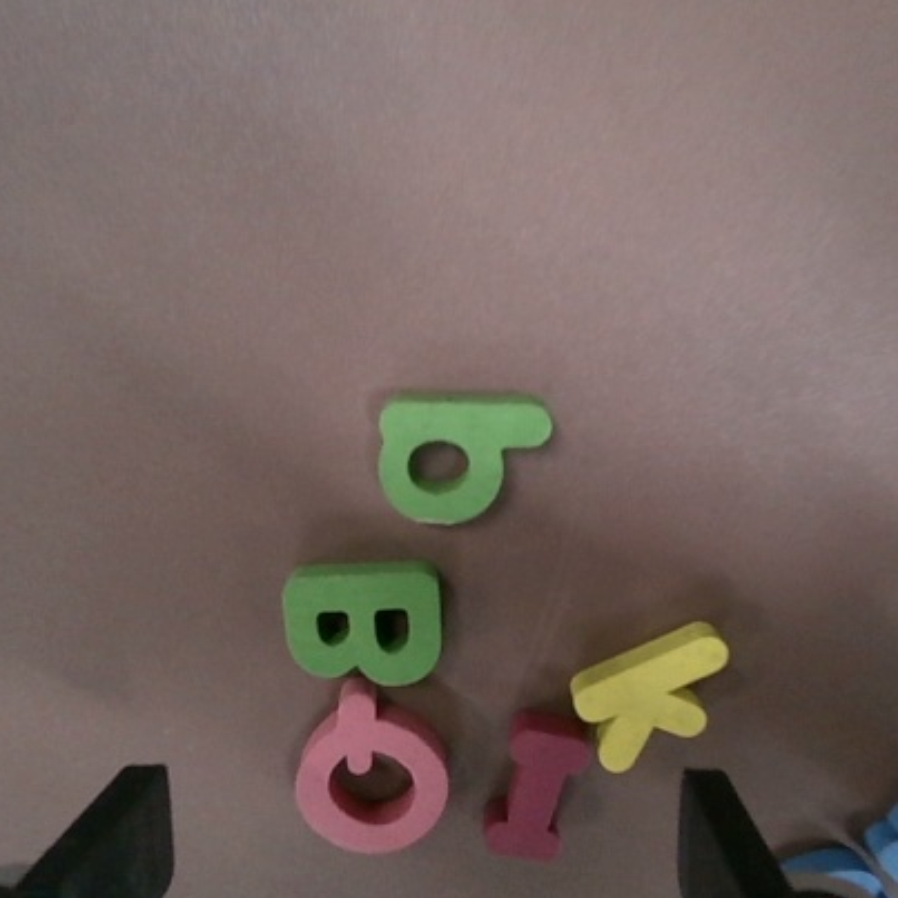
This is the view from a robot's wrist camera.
Q: lateral offset of the dark red letter at (535, 783) from the end effector's fingertips. Answer in millimetres.
The off-center distance of the dark red letter at (535, 783) from the gripper centerline is 22 millimetres right.
The gripper tips — how far from the yellow letter at (647, 696), in millimetres?
Measured at the fingertips, my distance to the yellow letter at (647, 696) is 51 millimetres.
In the approach direction, what's the distance between the fingertips and the dark red letter at (535, 783), in millimetres?
Looking down the gripper's axis, the fingertips are behind the dark red letter at (535, 783) by 20 millimetres.
